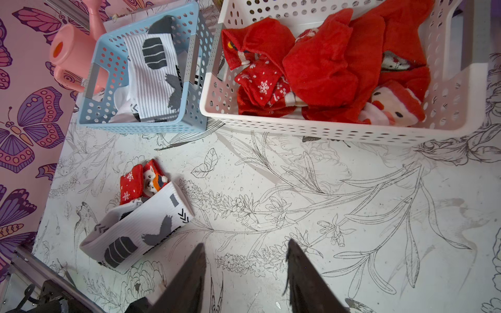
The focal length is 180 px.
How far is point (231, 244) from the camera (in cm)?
29.4
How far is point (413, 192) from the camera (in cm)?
21.9
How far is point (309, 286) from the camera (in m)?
0.07
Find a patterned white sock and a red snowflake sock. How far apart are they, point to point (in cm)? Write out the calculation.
Patterned white sock: pixel (141, 233), depth ≈ 33.5 cm
Red snowflake sock: pixel (132, 183), depth ≈ 37.1 cm
Difference across the image ≈ 9.2 cm
Depth difference = 37.1 - 33.5 = 3.6 cm
Straight-line distance = √(difference across the image² + depth difference²) = √(9.2² + 3.6²) = 9.9 cm
